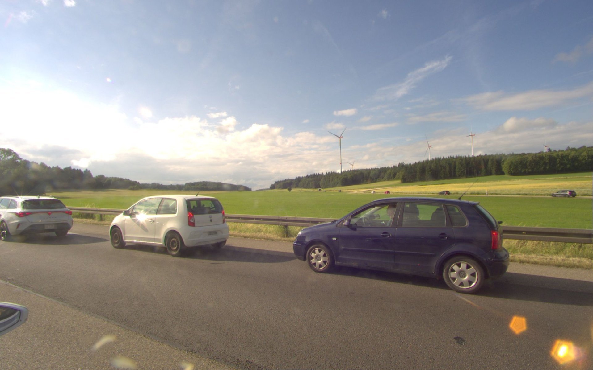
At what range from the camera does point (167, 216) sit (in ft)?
24.8

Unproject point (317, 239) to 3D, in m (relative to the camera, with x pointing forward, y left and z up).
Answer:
(5.82, -0.39, -0.89)

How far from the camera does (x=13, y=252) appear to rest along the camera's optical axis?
7671mm

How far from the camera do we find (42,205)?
10.1 metres

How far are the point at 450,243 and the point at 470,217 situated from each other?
50cm

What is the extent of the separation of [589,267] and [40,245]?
1361 cm

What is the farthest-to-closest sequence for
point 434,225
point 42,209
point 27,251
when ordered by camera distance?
1. point 42,209
2. point 27,251
3. point 434,225

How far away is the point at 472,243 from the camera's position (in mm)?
4553

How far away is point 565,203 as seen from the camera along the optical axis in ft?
173

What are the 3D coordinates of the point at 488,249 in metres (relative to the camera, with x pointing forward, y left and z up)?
(4.44, -2.80, -0.83)

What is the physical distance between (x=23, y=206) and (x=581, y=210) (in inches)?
2160

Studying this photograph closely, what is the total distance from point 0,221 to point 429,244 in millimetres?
13098

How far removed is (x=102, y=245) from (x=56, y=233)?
14.9ft

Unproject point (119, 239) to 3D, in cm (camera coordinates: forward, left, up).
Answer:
(843, 494, -130)

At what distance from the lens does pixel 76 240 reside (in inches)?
383

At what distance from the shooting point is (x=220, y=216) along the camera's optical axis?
26.8ft

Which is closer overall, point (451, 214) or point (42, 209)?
point (451, 214)

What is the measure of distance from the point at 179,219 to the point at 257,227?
7467 millimetres

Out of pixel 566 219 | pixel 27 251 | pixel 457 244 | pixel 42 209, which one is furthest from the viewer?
pixel 566 219

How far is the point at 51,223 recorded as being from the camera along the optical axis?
1018 centimetres

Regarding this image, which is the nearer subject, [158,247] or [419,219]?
[419,219]

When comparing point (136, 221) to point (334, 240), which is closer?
point (334, 240)

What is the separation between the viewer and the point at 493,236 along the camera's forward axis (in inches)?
173
